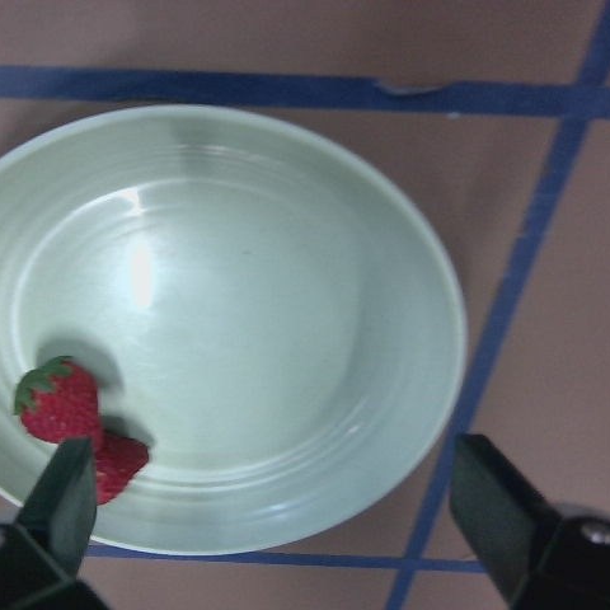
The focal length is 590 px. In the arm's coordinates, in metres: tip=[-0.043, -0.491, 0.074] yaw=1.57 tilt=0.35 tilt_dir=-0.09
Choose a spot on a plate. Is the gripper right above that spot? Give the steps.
Plate: pixel (257, 299)
Where the gripper would land: (268, 306)
Gap right in the picture ≈ -0.004 m
Gap up in the picture ≈ 0.003 m
Picture right, in the arm's axes = (cos(yaw), sin(yaw)) = (cos(1.57), sin(1.57)) = (0.001, 1.000)
Picture up, in the arm's axes = (-sin(yaw), cos(yaw)) = (-1.000, 0.001)
Move = gap right · picture right + gap up · picture up = -0.004 · (0.001, 1.000) + 0.003 · (-1.000, 0.001) = (-0.003, -0.004) m
Goal = tip + move = (-0.043, -0.491) + (-0.003, -0.004) = (-0.046, -0.495) m
Length of the move = √((-0.003)² + (-0.004)²) = 0.005 m
Lined up (within 0.02 m)? 0.005 < 0.02, so yes
